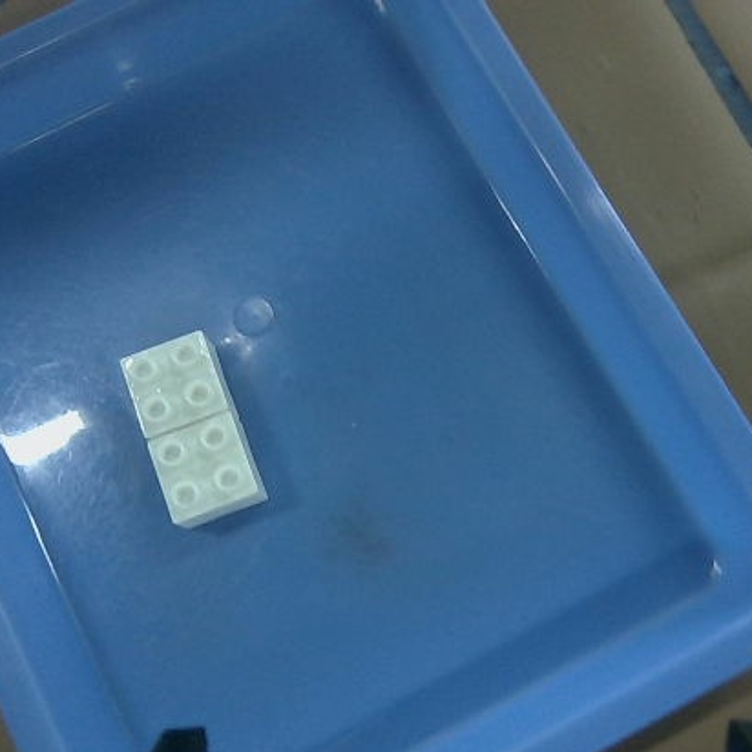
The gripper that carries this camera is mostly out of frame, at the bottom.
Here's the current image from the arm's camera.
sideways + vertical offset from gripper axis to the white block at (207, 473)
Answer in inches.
3.2 in to the left; 1.1 in up

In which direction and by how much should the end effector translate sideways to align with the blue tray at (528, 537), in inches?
1.4 in to the right

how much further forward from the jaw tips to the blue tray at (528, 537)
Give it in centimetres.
15.3 cm

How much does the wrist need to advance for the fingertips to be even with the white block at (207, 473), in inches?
5.7 in

